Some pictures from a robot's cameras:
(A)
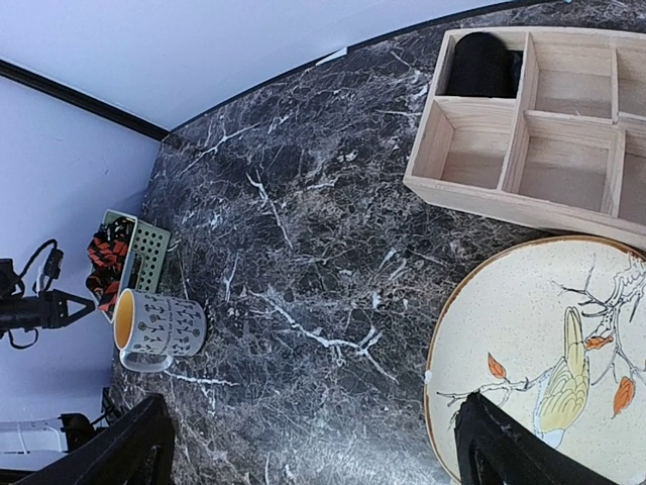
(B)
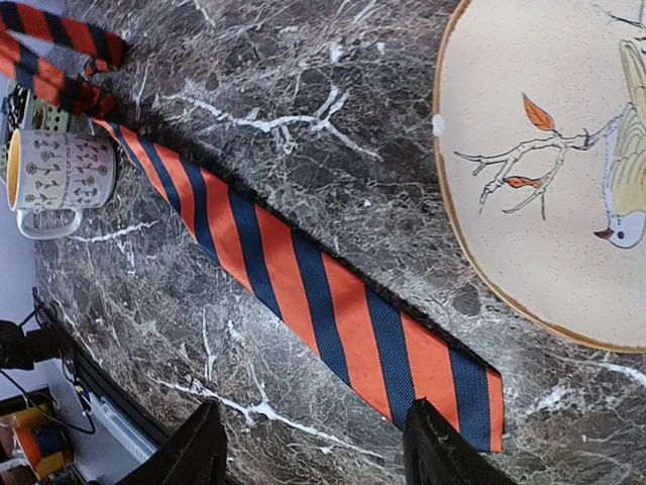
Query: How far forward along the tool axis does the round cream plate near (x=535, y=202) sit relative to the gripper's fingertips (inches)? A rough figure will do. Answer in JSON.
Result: {"answer_in": 3}
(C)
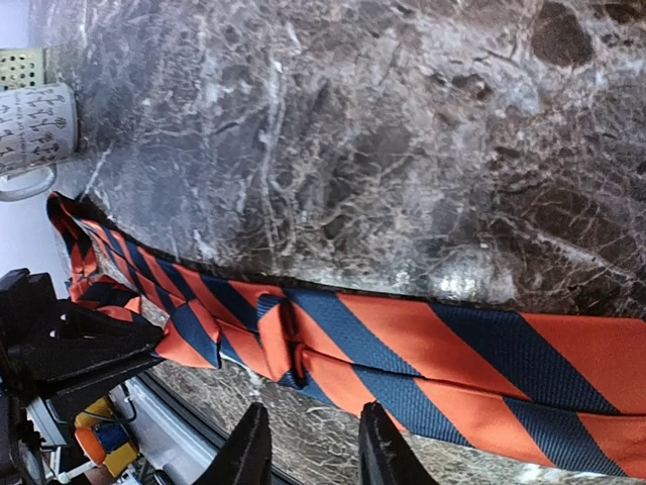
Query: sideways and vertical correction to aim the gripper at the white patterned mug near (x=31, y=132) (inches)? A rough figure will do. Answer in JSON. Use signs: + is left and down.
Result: {"left_in": 10, "down_in": -3}
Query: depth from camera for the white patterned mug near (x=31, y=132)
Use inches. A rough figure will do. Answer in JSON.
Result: {"answer_in": 9}
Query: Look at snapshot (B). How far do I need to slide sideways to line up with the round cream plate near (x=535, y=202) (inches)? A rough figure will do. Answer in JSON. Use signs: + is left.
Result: {"left_in": -4}
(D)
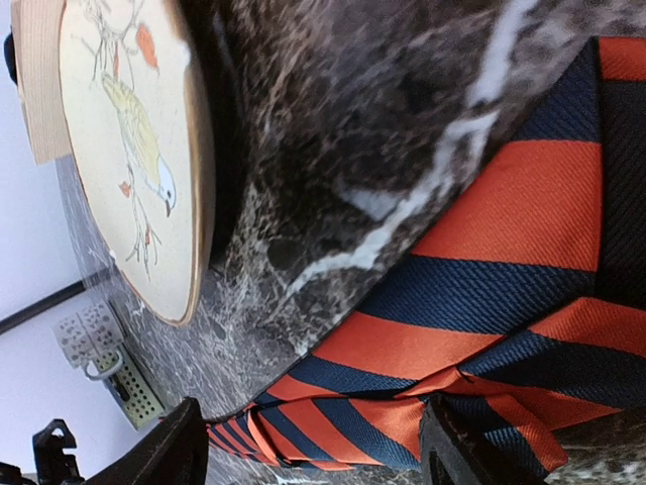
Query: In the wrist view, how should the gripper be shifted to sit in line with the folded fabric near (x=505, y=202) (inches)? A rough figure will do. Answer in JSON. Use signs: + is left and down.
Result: {"left_in": -1, "down_in": -3}
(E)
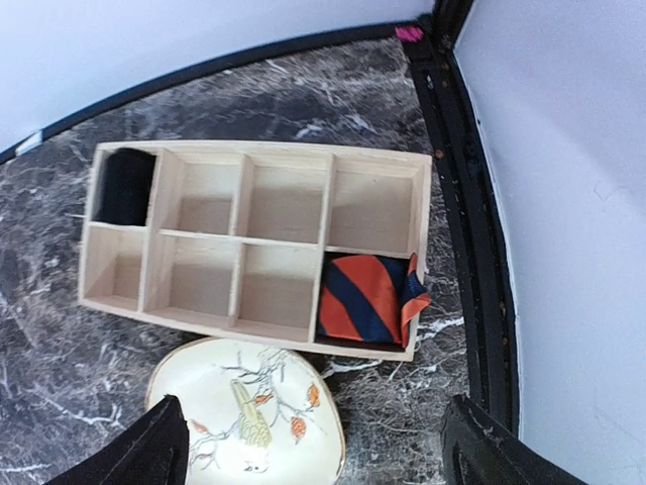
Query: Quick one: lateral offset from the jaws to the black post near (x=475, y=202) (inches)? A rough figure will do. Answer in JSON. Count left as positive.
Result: {"left_in": -6}
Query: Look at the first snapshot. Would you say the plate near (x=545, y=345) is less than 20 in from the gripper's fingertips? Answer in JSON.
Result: {"answer": true}
